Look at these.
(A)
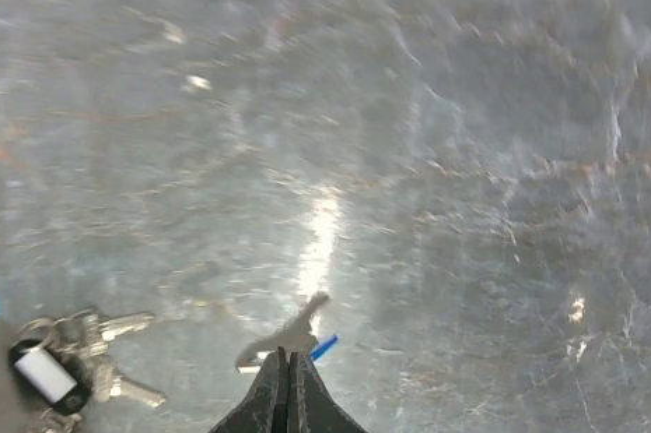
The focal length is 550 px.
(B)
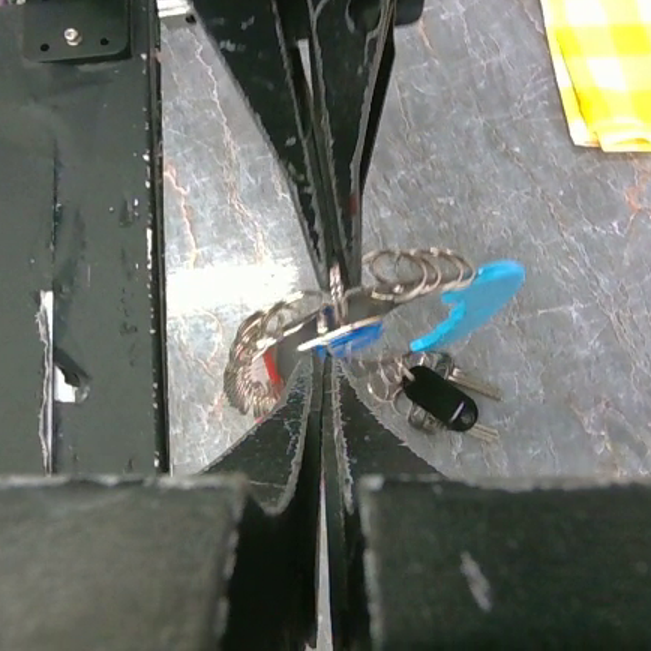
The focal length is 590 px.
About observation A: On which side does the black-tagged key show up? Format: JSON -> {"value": "left"}
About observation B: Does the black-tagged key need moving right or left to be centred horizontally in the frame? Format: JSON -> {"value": "left"}
